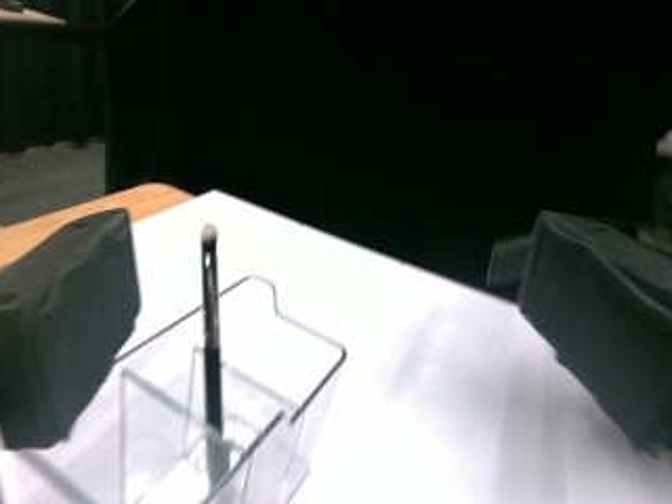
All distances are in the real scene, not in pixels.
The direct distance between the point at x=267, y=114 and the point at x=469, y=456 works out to 83 cm.
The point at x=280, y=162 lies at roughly 98 cm from the camera.
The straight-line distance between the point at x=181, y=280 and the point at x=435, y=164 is 52 cm.
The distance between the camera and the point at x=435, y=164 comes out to 77 cm.
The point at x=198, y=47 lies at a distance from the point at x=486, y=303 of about 93 cm.
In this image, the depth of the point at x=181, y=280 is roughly 39 cm.
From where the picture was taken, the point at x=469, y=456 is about 29 cm away.
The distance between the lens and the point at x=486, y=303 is 47 cm.
